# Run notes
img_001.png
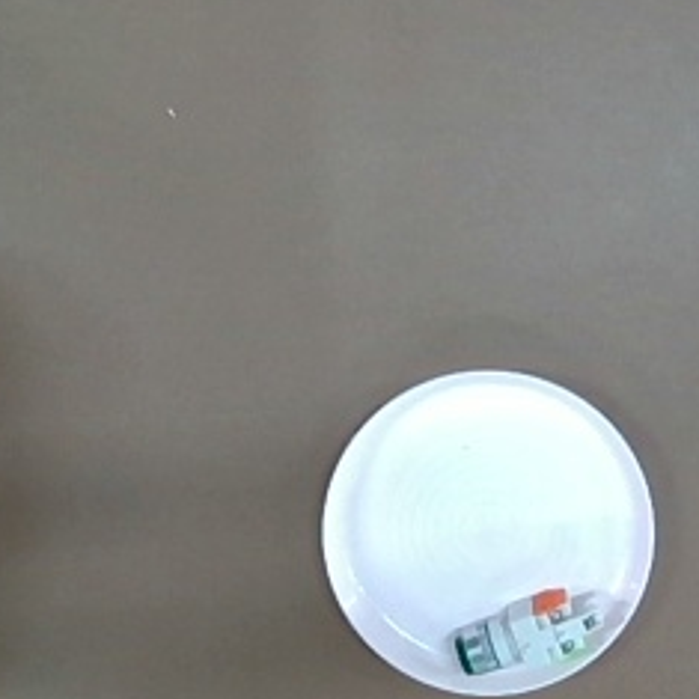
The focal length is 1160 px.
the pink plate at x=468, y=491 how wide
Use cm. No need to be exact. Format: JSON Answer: {"answer_cm": 19}
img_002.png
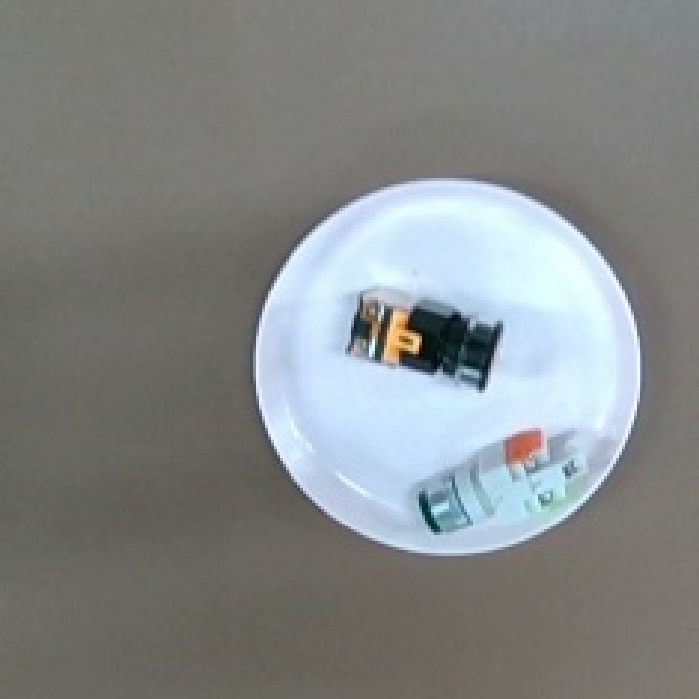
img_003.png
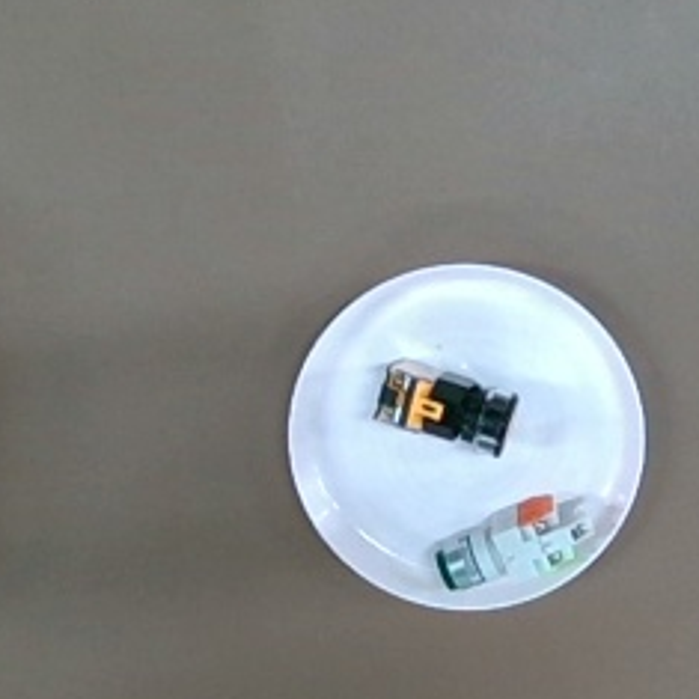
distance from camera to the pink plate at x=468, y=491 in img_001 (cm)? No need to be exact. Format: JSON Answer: {"answer_cm": 65}
